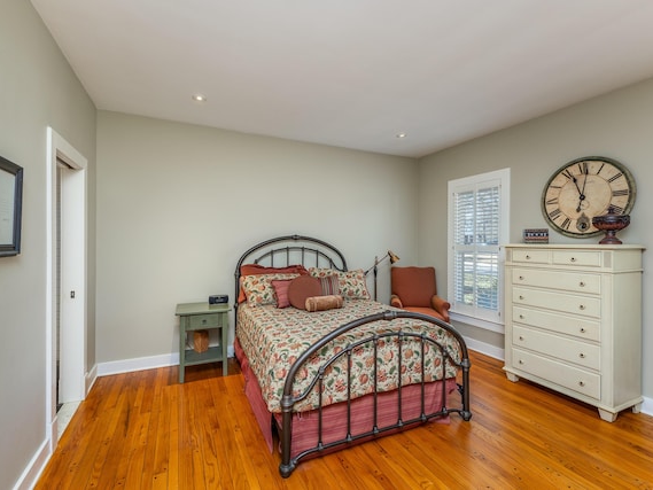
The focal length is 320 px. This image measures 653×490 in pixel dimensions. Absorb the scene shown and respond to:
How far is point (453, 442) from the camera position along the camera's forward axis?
7.31 ft

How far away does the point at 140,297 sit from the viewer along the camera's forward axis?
11.2 ft

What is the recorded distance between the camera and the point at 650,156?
2.61 metres

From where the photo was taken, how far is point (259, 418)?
7.78 ft

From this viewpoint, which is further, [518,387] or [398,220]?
[398,220]

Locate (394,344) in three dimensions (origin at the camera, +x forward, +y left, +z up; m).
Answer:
(2.28, -0.49, -0.72)

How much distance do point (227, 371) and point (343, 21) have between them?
327 centimetres

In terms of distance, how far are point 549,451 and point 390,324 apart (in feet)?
4.29

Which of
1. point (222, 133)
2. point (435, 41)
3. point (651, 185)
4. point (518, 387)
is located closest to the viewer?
point (435, 41)

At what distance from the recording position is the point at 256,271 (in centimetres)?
370

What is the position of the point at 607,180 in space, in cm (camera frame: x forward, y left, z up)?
(283, -250, 57)

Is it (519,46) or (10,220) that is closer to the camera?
(10,220)

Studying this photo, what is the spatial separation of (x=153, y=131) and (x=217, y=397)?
2.84 m

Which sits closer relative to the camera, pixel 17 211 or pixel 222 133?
pixel 17 211

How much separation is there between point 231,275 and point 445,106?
2.99 metres

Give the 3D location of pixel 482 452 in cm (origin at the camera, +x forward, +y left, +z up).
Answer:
(212, -104, -139)

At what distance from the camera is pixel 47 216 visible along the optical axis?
6.64 feet

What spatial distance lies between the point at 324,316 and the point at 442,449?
133cm

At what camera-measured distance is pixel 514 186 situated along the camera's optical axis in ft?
11.9

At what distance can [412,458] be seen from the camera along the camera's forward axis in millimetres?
2060

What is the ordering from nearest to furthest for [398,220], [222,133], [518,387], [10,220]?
[10,220]
[518,387]
[222,133]
[398,220]

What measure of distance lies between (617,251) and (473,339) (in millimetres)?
2077

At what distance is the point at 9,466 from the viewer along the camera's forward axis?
160 centimetres
